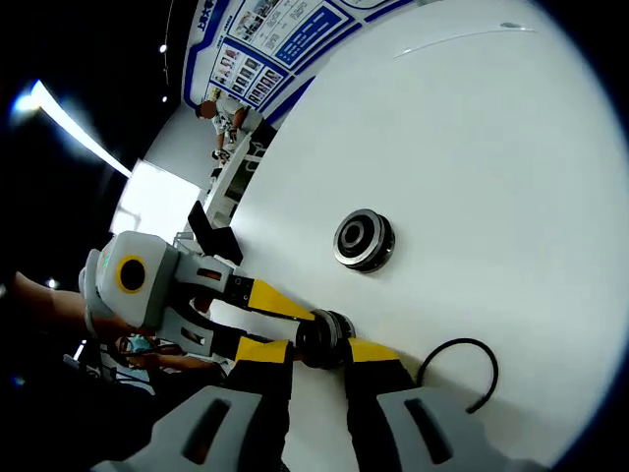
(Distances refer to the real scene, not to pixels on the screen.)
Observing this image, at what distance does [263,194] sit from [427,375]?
40.1 cm

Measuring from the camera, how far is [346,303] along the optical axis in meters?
0.14

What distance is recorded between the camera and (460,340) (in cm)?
7.7

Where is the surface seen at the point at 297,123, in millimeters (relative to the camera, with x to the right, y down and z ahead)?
(-52, -301, 457)

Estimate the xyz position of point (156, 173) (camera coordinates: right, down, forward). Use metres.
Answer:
(-3.097, -1.345, 2.934)

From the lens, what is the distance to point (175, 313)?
131 mm

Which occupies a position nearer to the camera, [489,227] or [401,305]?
[489,227]

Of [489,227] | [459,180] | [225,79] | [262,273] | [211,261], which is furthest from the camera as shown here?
[225,79]

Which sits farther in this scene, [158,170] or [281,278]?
[158,170]

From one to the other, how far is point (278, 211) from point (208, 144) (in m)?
4.16

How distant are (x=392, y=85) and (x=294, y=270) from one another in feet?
0.90

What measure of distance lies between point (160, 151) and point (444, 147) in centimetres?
451.1

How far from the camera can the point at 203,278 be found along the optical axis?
144mm

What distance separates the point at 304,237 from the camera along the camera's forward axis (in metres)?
0.22

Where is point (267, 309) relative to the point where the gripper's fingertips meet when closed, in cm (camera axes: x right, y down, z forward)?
(-3.7, -1.9, 0.3)

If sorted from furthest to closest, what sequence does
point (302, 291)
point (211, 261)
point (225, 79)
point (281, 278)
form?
point (225, 79) > point (281, 278) > point (302, 291) > point (211, 261)

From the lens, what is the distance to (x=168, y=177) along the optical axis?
10.101 ft

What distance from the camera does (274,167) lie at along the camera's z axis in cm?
42.8

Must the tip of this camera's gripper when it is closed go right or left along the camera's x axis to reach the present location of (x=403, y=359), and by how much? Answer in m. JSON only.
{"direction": "right", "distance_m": 0.044}

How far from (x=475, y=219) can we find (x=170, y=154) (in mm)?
4471

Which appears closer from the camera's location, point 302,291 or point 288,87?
point 302,291

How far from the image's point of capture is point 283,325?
0.621 ft

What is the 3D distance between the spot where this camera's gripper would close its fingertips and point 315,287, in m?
0.06

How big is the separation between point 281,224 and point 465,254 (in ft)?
0.75

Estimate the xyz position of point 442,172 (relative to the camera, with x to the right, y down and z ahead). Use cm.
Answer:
(8.7, -4.9, 12.0)

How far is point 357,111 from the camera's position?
9.77 inches

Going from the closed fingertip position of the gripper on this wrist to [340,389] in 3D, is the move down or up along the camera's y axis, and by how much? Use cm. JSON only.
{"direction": "down", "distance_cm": 3.7}
